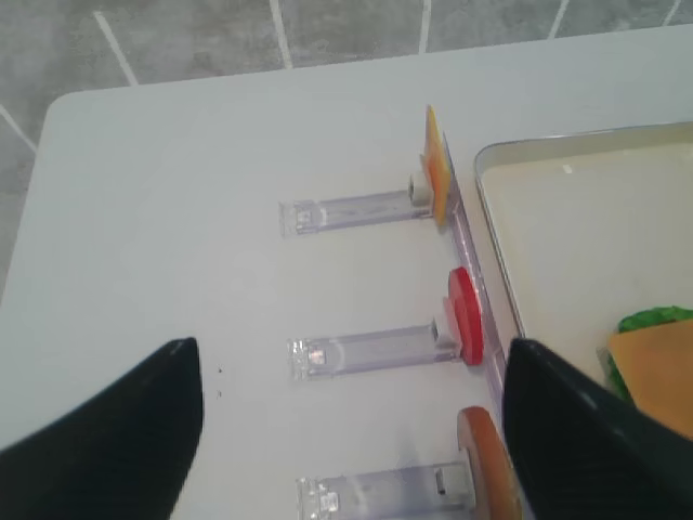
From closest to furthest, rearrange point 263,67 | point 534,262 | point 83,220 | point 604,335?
point 604,335 → point 534,262 → point 83,220 → point 263,67

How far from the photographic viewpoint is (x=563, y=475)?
0.09m

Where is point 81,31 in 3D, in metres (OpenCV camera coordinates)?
(-0.340, -0.261, 0.684)

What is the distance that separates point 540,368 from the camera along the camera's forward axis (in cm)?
10.0

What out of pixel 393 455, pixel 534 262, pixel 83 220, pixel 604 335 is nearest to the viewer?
pixel 393 455

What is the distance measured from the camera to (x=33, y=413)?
0.45 meters

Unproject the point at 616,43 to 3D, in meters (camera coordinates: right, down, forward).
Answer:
(0.317, -0.227, 0.631)

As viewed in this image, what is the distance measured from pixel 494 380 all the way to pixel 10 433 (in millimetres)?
405

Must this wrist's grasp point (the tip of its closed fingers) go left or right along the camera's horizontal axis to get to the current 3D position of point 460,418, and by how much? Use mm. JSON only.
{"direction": "right", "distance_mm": 79}

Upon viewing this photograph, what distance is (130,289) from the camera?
1.659 ft

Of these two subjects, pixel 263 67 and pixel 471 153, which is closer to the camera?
pixel 471 153

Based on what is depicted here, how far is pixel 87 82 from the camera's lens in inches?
28.87

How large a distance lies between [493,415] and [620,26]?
56.6cm

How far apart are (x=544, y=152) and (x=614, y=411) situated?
50.8 centimetres

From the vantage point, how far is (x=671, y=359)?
1.337ft

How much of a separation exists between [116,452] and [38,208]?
1.838 ft

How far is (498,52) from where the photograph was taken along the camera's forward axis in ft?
2.09

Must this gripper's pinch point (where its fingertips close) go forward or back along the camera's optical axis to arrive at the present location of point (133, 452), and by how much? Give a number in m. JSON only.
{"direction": "back", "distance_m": 0.034}

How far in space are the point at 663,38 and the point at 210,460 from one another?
0.67 m

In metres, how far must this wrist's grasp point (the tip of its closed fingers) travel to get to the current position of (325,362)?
0.35

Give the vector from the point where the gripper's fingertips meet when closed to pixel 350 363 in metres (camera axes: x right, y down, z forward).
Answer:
(0.001, 0.082, 0.339)

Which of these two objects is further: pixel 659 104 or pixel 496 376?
pixel 659 104

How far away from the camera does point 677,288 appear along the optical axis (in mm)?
479

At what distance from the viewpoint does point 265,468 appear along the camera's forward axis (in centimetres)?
42.2

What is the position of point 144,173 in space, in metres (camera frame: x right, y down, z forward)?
(-0.220, -0.068, 0.576)

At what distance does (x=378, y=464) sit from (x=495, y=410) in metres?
0.10
